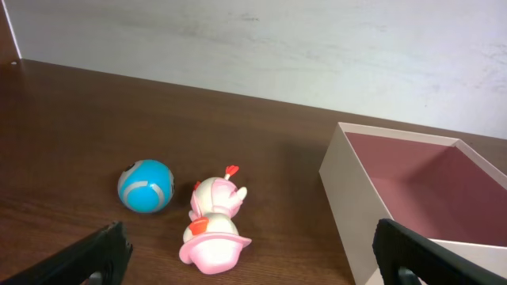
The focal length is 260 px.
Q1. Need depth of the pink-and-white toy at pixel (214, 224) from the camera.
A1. about 23.8 centimetres

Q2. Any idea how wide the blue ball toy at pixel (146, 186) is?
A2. about 5.6 centimetres

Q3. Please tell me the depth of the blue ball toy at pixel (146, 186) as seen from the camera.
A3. about 26.4 centimetres

